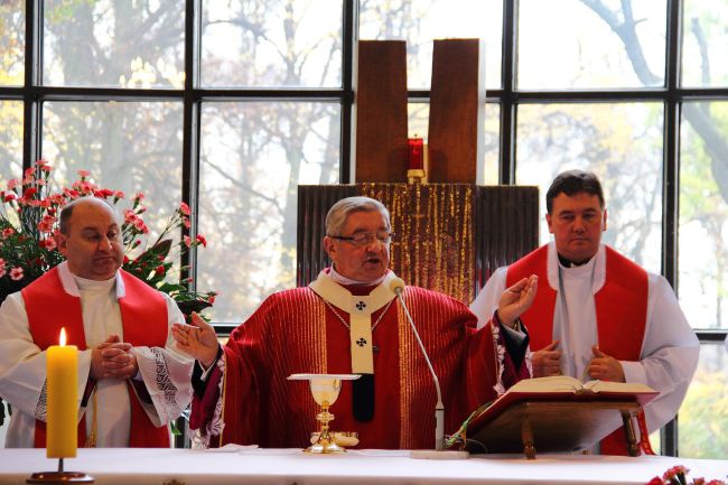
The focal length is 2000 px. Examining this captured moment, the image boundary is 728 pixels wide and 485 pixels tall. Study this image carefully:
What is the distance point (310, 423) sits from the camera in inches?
332

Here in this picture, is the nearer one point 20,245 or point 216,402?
point 216,402

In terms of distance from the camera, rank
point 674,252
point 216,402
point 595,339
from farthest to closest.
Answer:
1. point 674,252
2. point 595,339
3. point 216,402

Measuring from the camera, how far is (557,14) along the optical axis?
1356 centimetres

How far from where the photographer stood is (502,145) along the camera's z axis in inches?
524

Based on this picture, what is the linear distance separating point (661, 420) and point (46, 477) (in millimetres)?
5374

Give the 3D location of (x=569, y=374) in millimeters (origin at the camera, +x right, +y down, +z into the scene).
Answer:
(954, 613, 9272)

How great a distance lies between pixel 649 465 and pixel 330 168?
23.5ft

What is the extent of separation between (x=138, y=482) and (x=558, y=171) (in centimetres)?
777

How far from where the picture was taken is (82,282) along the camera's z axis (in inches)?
384

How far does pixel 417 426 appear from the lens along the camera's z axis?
8501mm

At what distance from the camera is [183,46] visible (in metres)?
13.8

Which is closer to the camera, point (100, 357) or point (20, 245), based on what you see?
point (100, 357)

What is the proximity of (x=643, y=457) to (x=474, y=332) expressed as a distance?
176cm

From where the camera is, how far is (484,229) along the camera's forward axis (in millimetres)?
10764

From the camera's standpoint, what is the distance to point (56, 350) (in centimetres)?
422

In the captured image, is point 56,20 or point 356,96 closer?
point 356,96

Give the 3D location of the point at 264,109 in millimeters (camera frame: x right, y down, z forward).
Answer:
(-686, -922, 13818)

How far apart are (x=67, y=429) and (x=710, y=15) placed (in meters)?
9.61

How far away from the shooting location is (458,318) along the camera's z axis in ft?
29.2

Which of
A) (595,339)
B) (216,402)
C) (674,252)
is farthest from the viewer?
(674,252)

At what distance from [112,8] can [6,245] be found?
373 centimetres

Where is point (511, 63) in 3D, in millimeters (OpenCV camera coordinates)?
(986, -1200, 13374)
